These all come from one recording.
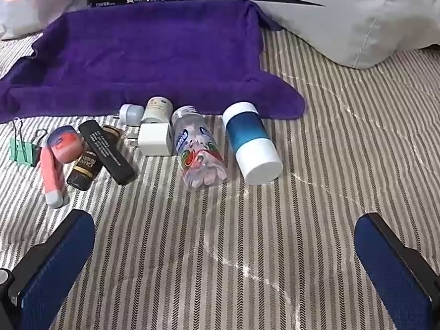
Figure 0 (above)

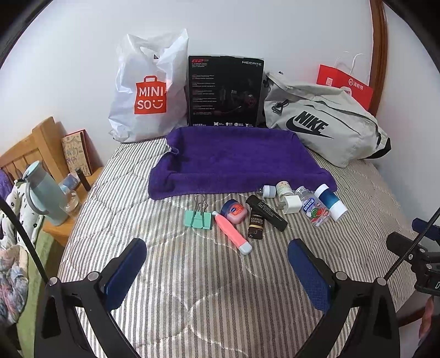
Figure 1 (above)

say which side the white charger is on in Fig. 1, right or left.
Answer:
Right.
